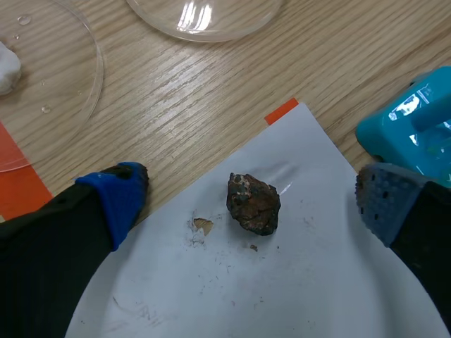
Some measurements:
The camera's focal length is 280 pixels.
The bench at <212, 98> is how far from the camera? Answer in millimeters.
about 132 mm

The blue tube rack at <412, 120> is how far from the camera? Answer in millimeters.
about 121 mm

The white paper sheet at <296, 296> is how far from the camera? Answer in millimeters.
about 117 mm

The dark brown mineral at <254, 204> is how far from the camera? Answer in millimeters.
about 104 mm

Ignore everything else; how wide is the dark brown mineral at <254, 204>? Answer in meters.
about 0.021 m

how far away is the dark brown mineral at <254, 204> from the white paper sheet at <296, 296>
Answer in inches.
about 1.8 in

